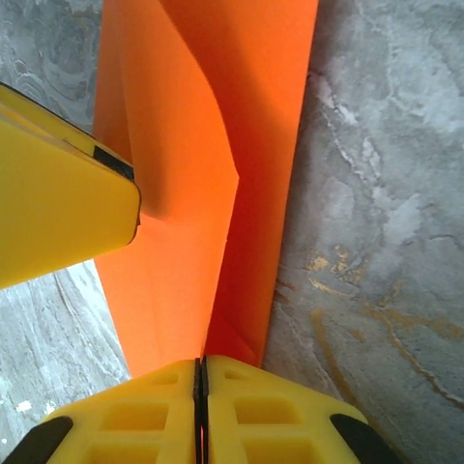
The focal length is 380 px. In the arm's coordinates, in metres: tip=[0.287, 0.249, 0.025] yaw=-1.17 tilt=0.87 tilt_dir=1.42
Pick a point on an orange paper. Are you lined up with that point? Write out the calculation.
Orange paper: at (201, 79)
Going straight down, the gripper lands at: (231, 362)
Gap right in the picture ≈ -0.005 m
Gap up in the picture ≈ 0.076 m
Picture right, in the arm's axes = (cos(yaw), sin(yaw)) = (cos(-1.17), sin(-1.17)) = (0.390, -0.921)
Picture up, in the arm's axes = (-sin(yaw), cos(yaw)) = (0.921, 0.390)
Move = gap right · picture right + gap up · picture up = -0.005 · (0.390, -0.921) + 0.076 · (0.921, 0.390) = (0.068, 0.034) m
Target = tip + move = (0.287, 0.249) + (0.068, 0.034) = (0.355, 0.283) m
Distance to move = √(0.068² + 0.034²) = 0.076 m
Lined up (within 0.02 m)? 0.076 ≥ 0.02, so no
